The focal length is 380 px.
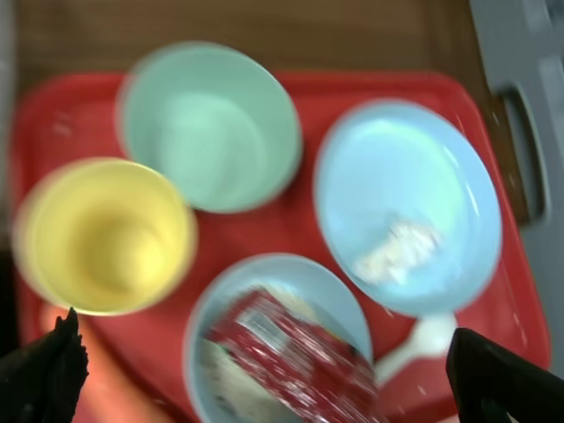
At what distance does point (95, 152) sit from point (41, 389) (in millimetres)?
221

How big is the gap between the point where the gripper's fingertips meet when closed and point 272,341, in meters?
0.157

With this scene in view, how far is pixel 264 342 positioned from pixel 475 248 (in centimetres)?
21.5

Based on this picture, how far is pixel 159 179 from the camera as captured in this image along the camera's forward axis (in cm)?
19.6

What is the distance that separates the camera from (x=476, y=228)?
0.350 metres

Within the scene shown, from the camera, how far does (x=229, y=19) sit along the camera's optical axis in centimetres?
33.3

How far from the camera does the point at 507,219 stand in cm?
37.1

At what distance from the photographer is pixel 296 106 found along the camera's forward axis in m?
0.331

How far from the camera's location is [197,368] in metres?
0.242

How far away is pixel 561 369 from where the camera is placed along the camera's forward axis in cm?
35.2

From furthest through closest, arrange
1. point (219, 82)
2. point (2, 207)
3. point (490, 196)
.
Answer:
point (490, 196) > point (219, 82) > point (2, 207)

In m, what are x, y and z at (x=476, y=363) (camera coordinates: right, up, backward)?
(0.042, -0.033, -0.084)

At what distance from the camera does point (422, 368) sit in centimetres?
31.1

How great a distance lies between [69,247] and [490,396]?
0.694 feet

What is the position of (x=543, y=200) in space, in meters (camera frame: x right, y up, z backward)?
(0.249, 0.011, -0.371)

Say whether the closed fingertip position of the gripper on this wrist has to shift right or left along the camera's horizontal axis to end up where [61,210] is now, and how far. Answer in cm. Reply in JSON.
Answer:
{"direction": "left", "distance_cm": 11.0}

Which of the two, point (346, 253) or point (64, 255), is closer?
point (64, 255)

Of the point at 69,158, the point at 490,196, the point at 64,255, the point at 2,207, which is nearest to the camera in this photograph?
the point at 64,255

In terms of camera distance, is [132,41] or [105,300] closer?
[105,300]

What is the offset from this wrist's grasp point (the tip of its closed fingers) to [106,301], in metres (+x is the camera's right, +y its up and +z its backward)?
(-0.092, -0.015, -0.110)

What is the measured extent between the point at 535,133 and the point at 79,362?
42.9cm

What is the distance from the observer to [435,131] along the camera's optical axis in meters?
0.357

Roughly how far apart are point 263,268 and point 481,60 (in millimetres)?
356

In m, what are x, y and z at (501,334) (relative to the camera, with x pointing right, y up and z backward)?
(0.196, -0.110, -0.346)

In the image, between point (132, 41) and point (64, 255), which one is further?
point (132, 41)

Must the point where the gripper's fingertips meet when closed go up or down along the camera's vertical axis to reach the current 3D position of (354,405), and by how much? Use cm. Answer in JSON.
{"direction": "down", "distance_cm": 8.3}

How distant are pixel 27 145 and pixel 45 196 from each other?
0.099 meters
